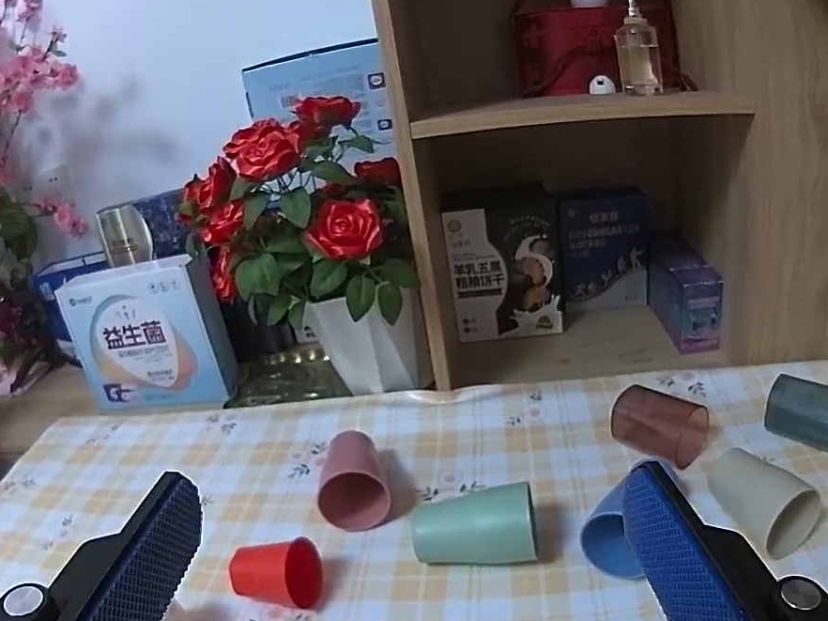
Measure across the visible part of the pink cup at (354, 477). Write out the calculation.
Real span ≈ 10.7 cm
Opposite edges: (354, 430), (354, 531)
Span in pixels = 531 - 430 = 101 px
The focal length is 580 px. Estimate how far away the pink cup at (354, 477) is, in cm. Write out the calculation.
Depth = focal length * real span / span in pixels = 580 * 10.7 / 101 = 61.4 cm
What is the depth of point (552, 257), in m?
0.867
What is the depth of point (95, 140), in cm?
103.0
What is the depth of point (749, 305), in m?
0.664
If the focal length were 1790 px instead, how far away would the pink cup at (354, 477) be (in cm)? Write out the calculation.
Depth = focal length * real span / span in pixels = 1790 * 10.7 / 101 = 189.6 cm
